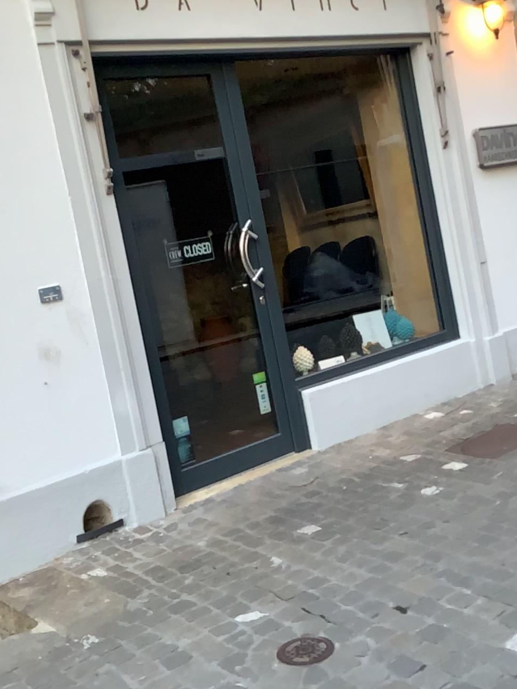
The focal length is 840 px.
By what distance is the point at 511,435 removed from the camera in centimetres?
457

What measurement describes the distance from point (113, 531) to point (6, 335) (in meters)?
1.09

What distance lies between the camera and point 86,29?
416 centimetres

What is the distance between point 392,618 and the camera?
290 cm

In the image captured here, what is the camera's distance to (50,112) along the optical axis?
413 centimetres

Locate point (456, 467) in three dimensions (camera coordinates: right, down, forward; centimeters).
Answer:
(99, 61, 426)

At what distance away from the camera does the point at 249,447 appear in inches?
196

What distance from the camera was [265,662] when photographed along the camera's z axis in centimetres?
277

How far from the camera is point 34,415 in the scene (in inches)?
161

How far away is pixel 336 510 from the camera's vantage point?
3.98m

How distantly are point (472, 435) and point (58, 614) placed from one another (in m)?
2.42

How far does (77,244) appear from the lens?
4215 millimetres

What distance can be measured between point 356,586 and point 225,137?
2.73 meters

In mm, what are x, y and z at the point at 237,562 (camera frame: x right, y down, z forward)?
(-87, 902, 3584)

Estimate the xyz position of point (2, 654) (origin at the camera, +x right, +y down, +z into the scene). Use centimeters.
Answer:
(-92, 111, 316)

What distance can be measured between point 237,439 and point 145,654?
2115 millimetres

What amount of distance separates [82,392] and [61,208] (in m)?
0.92
